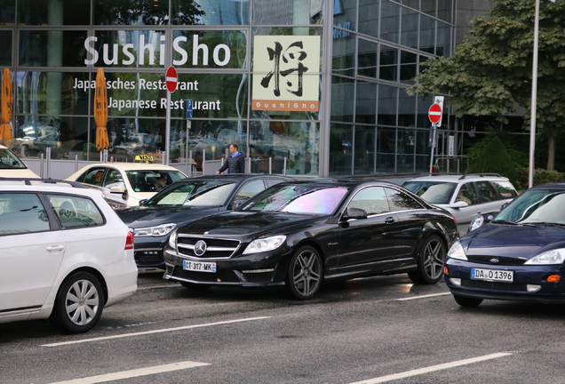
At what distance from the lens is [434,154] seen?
4181 centimetres

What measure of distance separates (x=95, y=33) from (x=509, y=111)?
15.2 metres

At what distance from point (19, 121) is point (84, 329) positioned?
85.6ft

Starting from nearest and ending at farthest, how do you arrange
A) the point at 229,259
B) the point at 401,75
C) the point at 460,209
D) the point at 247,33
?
the point at 229,259 < the point at 460,209 < the point at 247,33 < the point at 401,75

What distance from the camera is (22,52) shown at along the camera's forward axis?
110 feet

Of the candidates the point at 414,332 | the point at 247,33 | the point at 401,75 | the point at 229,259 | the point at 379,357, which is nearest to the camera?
the point at 379,357

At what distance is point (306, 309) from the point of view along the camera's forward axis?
10352mm

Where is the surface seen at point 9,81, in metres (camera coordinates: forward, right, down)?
(28.78, -8.71, -3.53)

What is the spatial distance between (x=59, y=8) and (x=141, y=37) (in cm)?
346

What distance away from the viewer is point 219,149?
30859 millimetres

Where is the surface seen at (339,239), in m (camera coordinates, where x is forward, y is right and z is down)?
(11.43, 0.73, 0.60)

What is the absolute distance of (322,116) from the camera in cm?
3027

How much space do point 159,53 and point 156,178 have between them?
49.7ft

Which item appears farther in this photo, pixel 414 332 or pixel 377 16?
pixel 377 16

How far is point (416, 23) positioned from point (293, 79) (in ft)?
31.0

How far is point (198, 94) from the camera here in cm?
3142

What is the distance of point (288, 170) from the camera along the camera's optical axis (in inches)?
1188

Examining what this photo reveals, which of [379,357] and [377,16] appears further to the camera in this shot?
[377,16]

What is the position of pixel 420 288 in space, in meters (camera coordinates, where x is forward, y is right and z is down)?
(12.71, 1.95, 1.36)

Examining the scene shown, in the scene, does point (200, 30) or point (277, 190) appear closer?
point (277, 190)

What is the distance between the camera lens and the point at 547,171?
31.2 meters

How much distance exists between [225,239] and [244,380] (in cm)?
418

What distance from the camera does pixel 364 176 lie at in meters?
33.6
